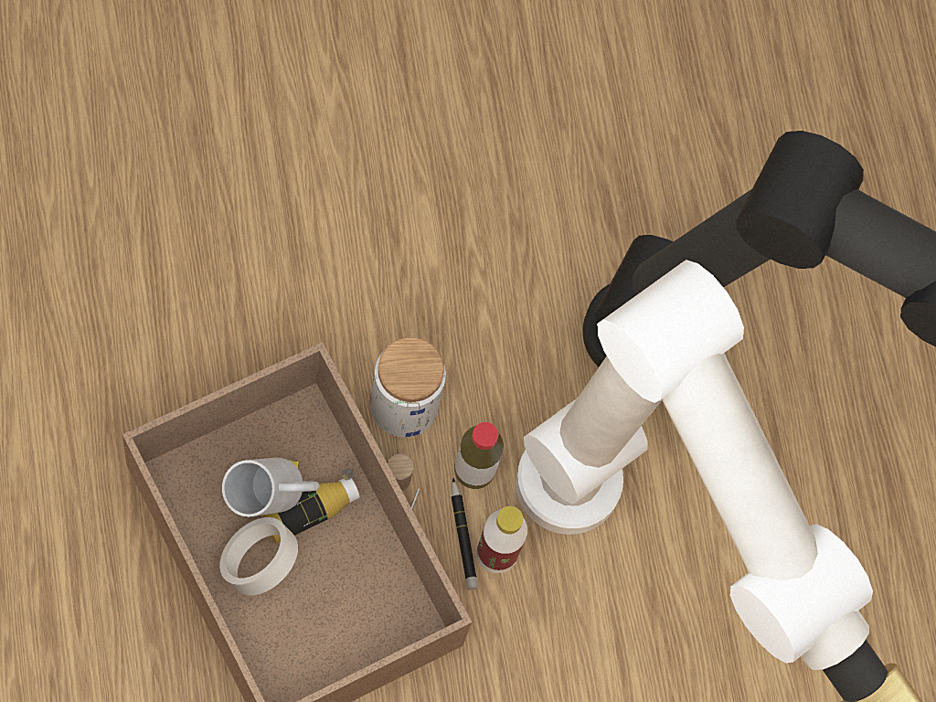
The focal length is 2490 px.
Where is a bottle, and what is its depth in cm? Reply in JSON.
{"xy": [316, 506], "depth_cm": 295.6}
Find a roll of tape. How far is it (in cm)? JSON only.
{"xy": [272, 569], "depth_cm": 286.6}
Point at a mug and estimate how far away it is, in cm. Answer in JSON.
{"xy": [263, 486], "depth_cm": 295.0}
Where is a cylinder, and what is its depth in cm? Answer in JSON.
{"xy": [401, 469], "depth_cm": 297.3}
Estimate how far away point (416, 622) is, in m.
2.962
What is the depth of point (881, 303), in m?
3.159
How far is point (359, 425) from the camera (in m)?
2.916
